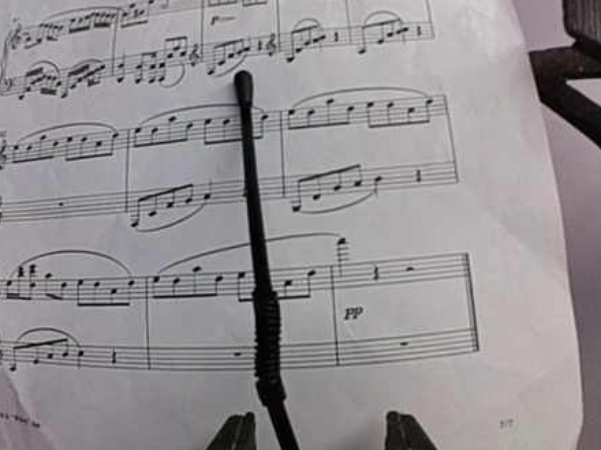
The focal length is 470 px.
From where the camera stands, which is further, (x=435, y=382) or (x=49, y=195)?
(x=49, y=195)

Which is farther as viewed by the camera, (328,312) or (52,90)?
(52,90)

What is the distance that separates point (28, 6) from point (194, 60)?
0.09m

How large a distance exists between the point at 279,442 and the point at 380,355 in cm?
3.7

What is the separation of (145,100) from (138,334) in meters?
0.07

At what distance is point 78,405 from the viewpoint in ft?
0.42

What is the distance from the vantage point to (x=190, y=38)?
14.3 cm

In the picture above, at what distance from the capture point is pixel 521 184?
12.7 centimetres

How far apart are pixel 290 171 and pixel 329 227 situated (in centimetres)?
2.0

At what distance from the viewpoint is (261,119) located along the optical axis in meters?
0.14

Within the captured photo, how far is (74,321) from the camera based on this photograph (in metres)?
0.13

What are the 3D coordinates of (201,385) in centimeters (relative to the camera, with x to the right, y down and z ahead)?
(-2.8, 4.6, 12.6)

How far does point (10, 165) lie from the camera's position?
14.4 centimetres

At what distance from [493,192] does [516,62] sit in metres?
0.05

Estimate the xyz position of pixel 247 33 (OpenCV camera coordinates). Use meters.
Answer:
(-0.017, -0.062, 0.141)

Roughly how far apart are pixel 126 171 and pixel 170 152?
0.02 metres

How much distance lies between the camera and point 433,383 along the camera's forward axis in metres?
0.12

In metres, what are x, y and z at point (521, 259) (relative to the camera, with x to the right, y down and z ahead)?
(0.063, 0.011, 0.124)

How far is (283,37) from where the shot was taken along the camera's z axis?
0.14m

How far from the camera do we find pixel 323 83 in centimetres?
13.6
